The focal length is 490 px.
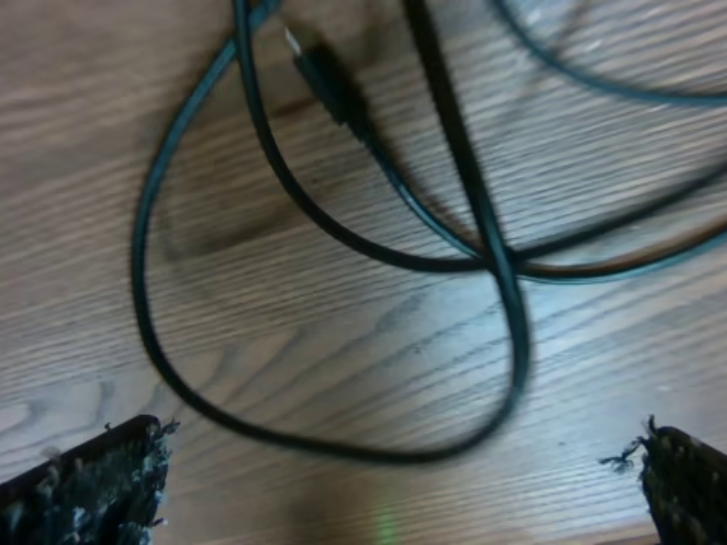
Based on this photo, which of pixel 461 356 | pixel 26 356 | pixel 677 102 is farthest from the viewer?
pixel 26 356

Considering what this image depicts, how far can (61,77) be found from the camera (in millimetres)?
160

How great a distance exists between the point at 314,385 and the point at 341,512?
0.092 metres

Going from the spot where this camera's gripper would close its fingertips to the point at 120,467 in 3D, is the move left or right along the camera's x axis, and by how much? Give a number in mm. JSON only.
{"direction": "left", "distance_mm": 49}

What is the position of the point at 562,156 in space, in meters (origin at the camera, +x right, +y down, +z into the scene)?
(0.066, -0.038, 0.156)

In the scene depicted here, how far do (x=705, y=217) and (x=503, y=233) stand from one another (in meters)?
0.071

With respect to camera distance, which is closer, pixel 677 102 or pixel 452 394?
pixel 677 102

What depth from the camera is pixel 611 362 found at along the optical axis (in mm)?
197

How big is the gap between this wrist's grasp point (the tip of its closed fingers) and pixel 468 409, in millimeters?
132

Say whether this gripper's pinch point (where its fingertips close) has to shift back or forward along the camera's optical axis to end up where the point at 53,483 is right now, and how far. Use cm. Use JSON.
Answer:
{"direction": "back", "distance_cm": 2.3}

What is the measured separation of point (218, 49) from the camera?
0.494ft

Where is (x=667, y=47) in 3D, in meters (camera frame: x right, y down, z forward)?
(0.090, -0.067, 0.136)

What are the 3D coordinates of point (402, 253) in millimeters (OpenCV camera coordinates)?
(15, -7, 180)

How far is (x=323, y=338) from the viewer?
0.204m

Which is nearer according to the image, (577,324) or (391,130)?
(391,130)

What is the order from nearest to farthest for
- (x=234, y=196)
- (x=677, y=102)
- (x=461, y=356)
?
1. (x=677, y=102)
2. (x=234, y=196)
3. (x=461, y=356)

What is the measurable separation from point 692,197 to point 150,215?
0.190 m

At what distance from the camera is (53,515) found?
71 mm

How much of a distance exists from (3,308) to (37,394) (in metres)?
0.048

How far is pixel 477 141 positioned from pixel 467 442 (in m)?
0.144

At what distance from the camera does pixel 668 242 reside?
168 mm

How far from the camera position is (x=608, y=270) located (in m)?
0.176

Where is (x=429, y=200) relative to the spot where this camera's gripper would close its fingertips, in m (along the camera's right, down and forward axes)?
(0.014, -0.059, 0.074)

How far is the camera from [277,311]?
199 mm

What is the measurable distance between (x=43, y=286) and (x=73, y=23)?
0.334ft

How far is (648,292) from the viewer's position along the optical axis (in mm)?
179
